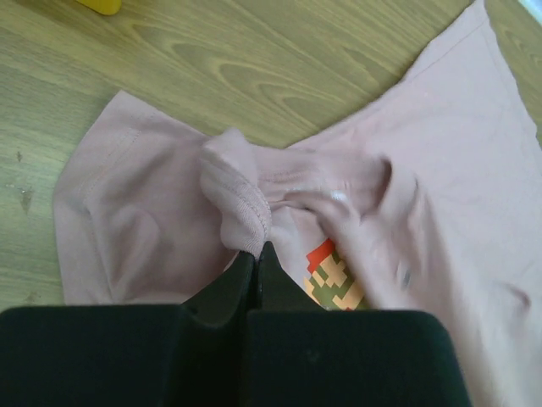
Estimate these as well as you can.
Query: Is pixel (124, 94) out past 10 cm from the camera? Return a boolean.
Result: True
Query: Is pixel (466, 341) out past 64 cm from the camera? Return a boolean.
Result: False
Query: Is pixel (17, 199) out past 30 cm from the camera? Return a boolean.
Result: False
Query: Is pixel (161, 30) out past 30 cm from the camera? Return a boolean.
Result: False
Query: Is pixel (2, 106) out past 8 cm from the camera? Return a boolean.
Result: True
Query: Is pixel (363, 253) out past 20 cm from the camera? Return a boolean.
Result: True
